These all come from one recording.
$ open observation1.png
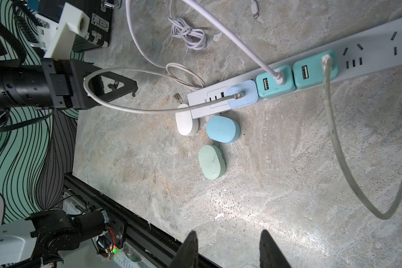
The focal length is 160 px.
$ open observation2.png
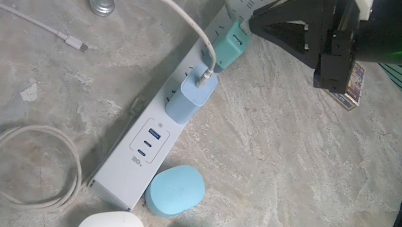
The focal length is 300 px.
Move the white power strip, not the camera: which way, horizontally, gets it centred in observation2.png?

Right.

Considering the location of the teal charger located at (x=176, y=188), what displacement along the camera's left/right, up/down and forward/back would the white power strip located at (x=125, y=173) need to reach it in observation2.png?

Right 4.5 centimetres, down 1.6 centimetres, forward 2.0 centimetres.

